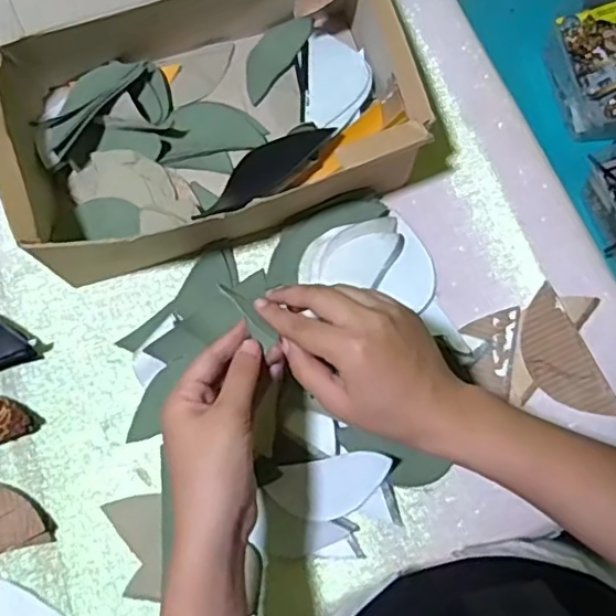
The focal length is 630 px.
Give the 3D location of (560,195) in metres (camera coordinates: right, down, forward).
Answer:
(0.226, -0.103, 0.554)

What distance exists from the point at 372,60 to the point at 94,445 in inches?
16.24

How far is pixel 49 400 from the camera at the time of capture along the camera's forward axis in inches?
21.10

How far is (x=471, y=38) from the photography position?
1.902 feet

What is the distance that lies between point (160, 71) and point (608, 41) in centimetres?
49.6

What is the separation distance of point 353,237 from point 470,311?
11.6cm

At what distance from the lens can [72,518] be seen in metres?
0.52

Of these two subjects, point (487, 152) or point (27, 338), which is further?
point (487, 152)

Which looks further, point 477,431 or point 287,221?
point 287,221

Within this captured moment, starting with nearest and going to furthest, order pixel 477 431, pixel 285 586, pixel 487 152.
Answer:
pixel 477 431 → pixel 285 586 → pixel 487 152

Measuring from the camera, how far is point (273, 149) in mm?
553

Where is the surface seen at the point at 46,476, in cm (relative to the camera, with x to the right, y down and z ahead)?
(-20.4, 12.5, 52.6)

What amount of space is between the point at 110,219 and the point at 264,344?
0.21 metres

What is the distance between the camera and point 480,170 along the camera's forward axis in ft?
1.85

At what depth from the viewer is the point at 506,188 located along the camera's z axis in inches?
22.37

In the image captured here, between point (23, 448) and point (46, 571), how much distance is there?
0.297 ft

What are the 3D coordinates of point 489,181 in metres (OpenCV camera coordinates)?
(0.166, -0.118, 0.563)

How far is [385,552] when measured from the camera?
0.51 metres

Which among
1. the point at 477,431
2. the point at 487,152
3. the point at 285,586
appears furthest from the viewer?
the point at 487,152

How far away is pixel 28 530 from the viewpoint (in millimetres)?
504

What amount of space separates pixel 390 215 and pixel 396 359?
8.31 inches

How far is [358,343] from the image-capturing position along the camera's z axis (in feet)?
1.23
